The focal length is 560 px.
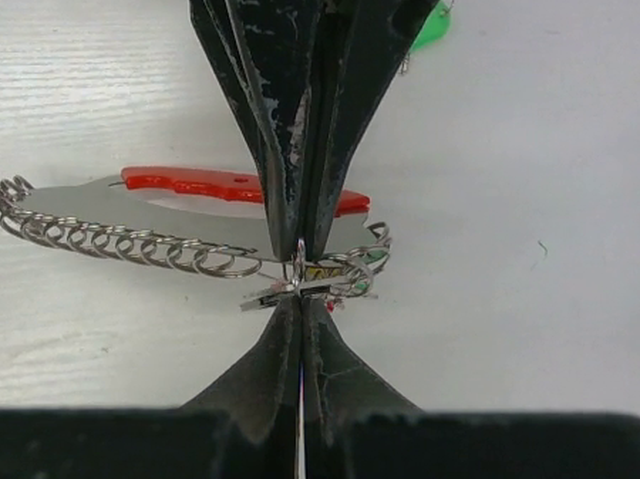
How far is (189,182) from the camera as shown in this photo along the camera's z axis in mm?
257

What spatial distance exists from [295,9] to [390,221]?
7.87 inches

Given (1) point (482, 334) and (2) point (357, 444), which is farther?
(1) point (482, 334)

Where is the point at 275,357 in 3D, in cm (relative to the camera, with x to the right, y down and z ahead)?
(-0.8, 2.1, 10.0)

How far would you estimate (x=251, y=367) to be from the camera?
9.6 centimetres

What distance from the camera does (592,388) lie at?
326mm

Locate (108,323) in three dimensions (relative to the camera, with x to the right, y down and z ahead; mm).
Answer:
(-100, 40, 260)

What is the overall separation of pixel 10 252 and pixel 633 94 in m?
0.347

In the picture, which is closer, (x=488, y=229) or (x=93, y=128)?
(x=93, y=128)

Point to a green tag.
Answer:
[428,26]

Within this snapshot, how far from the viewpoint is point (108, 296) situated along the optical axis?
26.0 centimetres

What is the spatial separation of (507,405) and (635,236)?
127 mm

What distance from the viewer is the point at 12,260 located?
0.249 m

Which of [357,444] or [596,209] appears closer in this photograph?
[357,444]

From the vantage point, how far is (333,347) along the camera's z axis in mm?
107

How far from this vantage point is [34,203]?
0.713 ft

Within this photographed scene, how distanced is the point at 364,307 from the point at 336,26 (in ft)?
0.652

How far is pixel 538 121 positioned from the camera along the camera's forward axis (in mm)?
313
